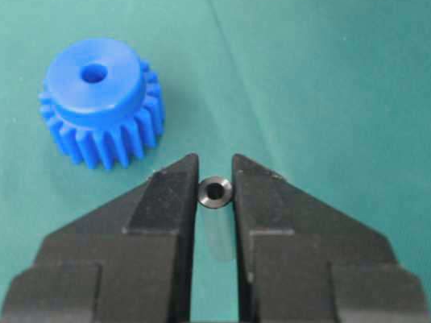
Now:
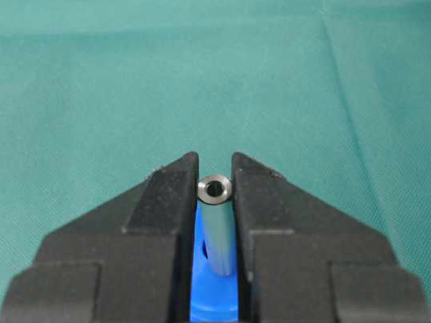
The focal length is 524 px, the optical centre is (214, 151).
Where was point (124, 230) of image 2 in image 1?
on the gripper
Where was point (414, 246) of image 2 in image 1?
[262, 80]
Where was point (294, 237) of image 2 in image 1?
on the gripper
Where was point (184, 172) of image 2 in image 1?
on the gripper
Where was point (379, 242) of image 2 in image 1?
on the gripper
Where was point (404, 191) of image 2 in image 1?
[253, 45]
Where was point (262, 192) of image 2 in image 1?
on the gripper
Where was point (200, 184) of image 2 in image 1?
moved
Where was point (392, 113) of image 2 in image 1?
out of view
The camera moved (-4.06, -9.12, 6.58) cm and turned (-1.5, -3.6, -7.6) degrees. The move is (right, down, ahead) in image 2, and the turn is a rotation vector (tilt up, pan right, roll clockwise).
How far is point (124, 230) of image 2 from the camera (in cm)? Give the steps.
In image 1: it moves with the camera, so can't triangulate
Depth by eye ≈ 9.7 cm
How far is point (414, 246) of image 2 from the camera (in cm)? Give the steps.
In image 1: (262, 80)
Lens distortion: small
Without the rotation = (262, 80) rotated by (1.5, 3.6, 7.6) degrees = (306, 75)
Shift in y = 75 − 246 = -171 px
Pixels from centre = 75 − 151 = -76 px
Depth = (focal length × move down − pixels from centre × move ahead) ÷ shift = (524 × (-9.12) − (-76) × 6.58) ÷ (-171) = (-4778.88 − (-500.08)) ÷ (-171) = -4278.8 ÷ (-171) = 25.0 cm
